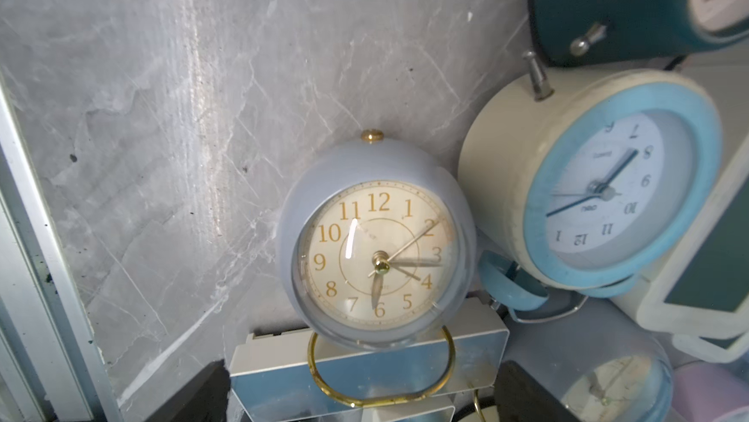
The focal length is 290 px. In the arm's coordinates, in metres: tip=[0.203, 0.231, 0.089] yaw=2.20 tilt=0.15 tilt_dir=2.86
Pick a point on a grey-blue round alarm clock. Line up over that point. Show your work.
Grey-blue round alarm clock: pixel (378, 256)
Spot straight below the gripper: (355, 305)
Gap right in the image ≈ 0.010 m
Gap up in the image ≈ 0.022 m
Image right, in the arm's axes = (cos(yaw), sin(yaw)) = (cos(2.20), sin(2.20)) = (-0.589, 0.808)
Image up, in the arm's axes = (-sin(yaw), cos(yaw)) = (-0.808, -0.589)
Move = gap right × image right + gap up × image up = 0.010 × (-0.589, 0.808) + 0.022 × (-0.808, -0.589) = (-0.024, -0.005) m
Goal = tip + move = (0.203, 0.231) + (-0.024, -0.005) = (0.179, 0.226) m
Distance to move = √((-0.024)² + (-0.005)²) = 0.025 m
Already lined up (within 0.02 m)? 0.025 ≥ 0.02, so no
